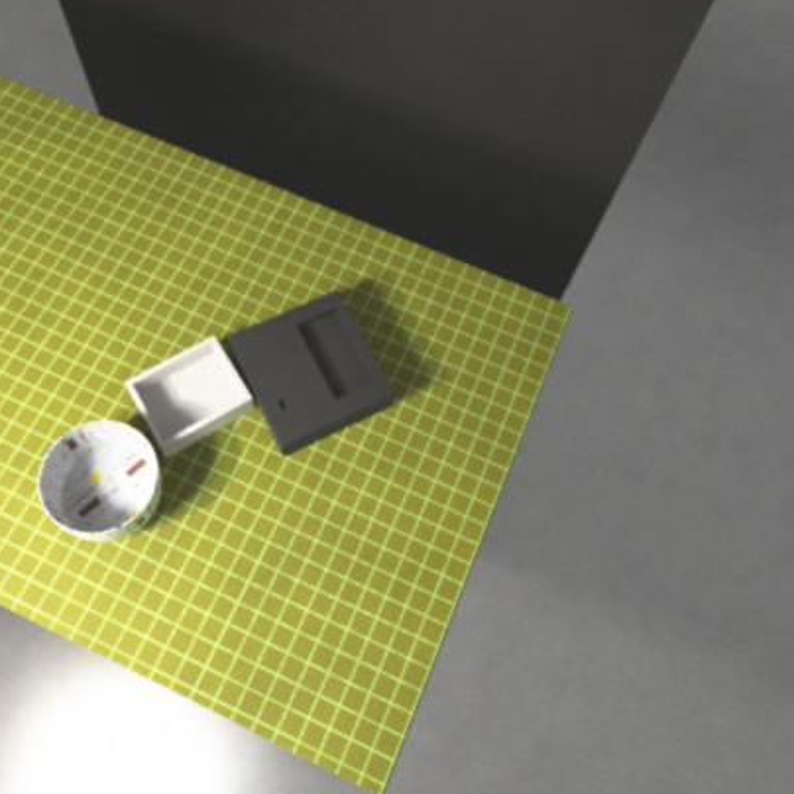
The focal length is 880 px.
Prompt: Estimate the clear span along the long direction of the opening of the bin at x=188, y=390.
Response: About 3 inches.

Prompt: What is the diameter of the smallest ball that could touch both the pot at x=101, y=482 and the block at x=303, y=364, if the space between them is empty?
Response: About 4 inches.

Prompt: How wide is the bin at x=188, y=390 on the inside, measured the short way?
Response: About 3 inches.

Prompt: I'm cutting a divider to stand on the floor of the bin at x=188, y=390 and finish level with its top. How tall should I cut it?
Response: About 1 inch.

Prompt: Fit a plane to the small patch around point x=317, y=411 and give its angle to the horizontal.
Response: About 0°.

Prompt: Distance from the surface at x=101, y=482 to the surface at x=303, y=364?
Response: About 9 inches.

